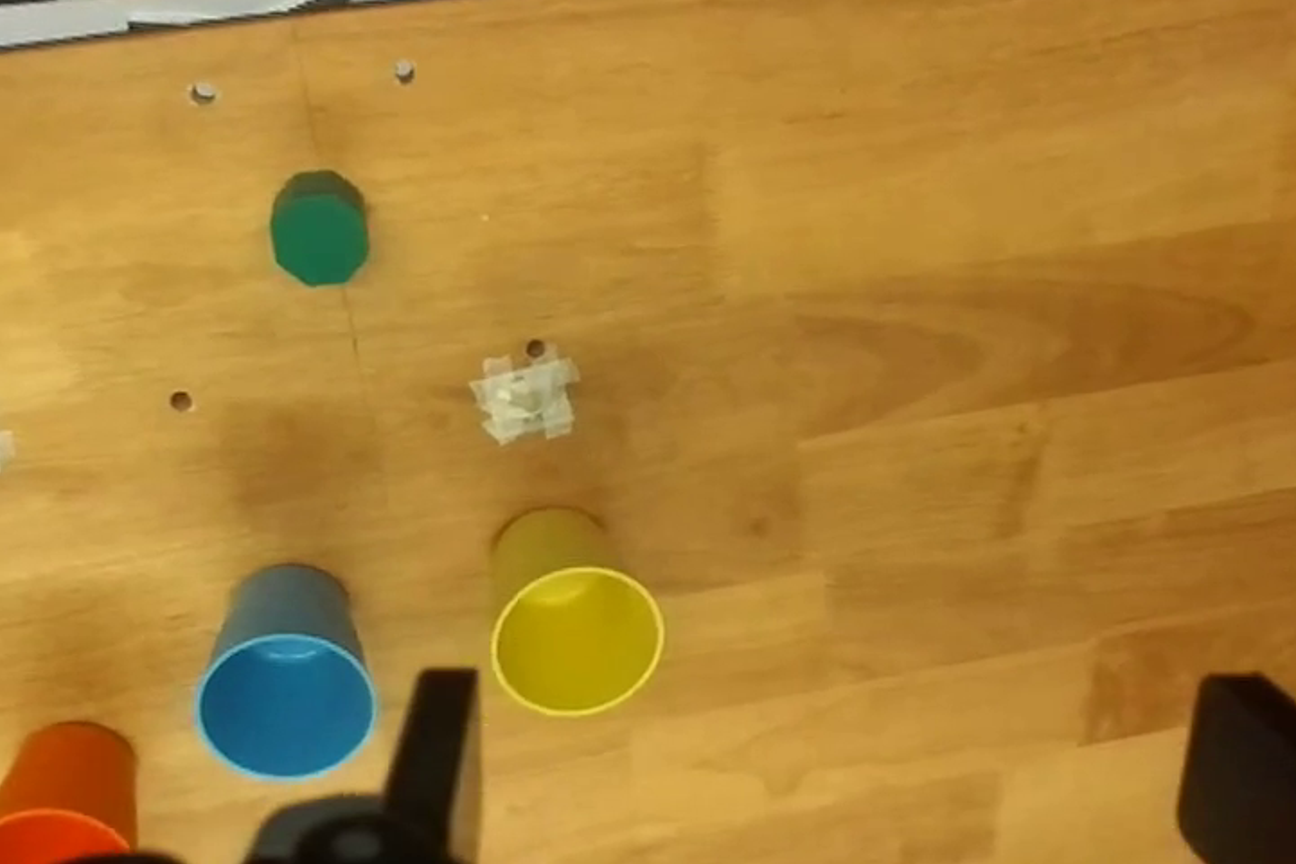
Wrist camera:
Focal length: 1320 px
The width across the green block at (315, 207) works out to 0.037 metres.
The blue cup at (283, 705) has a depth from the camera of 0.622 metres.
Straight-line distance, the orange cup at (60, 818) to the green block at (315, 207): 0.320 metres.
